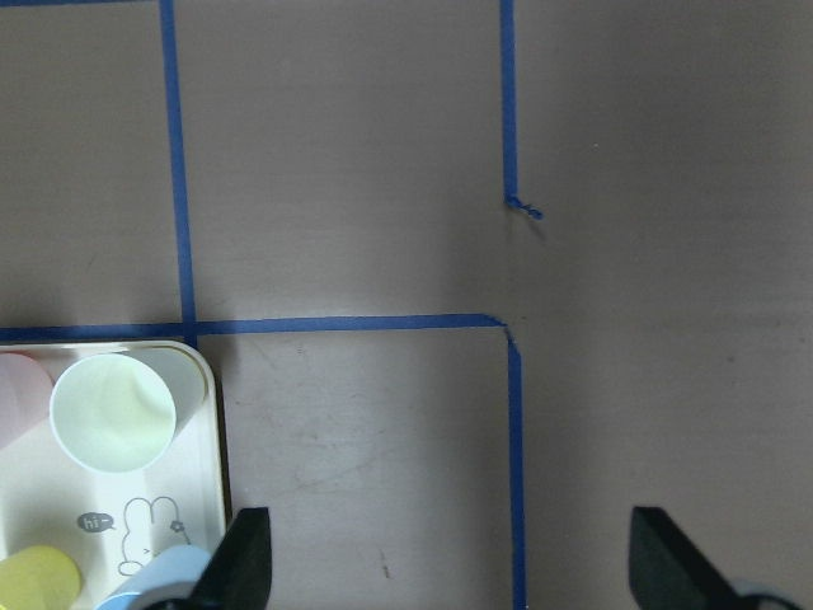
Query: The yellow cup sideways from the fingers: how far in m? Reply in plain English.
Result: Compared with the fingertips, the yellow cup sits off to the side by 0.28 m to the left.
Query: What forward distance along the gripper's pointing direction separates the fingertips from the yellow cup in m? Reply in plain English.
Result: The forward offset of the yellow cup from the gripper's fingertips along the approach axis is 0.24 m.
